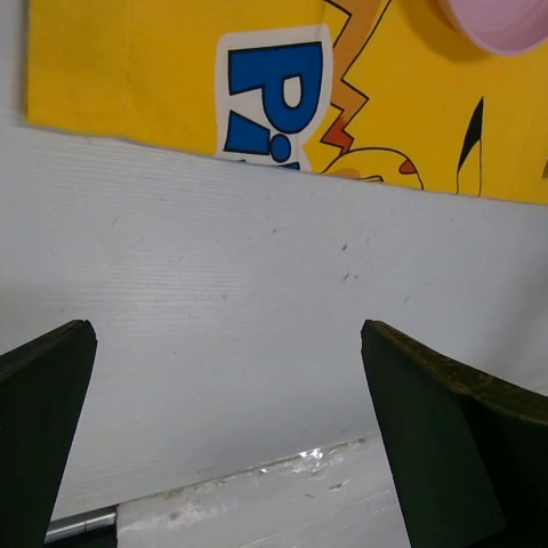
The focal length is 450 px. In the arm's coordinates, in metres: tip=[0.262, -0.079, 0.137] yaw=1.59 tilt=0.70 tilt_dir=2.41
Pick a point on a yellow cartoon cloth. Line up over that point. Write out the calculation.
Yellow cartoon cloth: pixel (367, 90)
Where the gripper would land: (120, 233)
Error right in the picture ≈ 0.174 m
Error up in the picture ≈ 0.074 m
Picture right, in the arm's axes = (cos(yaw), sin(yaw)) = (cos(1.59), sin(1.59)) = (-0.019, 1.000)
Picture up, in the arm's axes = (-sin(yaw), cos(yaw)) = (-1.000, -0.019)
Move = error right × picture right + error up × picture up = 0.174 × (-0.019, 1.000) + 0.074 × (-1.000, -0.019) = (-0.077, 0.173) m
New position = tip + move = (0.262, -0.079) + (-0.077, 0.173) = (0.185, 0.094) m
Length of the move = √((-0.077)² + 0.173²) = 0.189 m
Already lined up (within 0.02 m)? 0.189 ≥ 0.02, so no
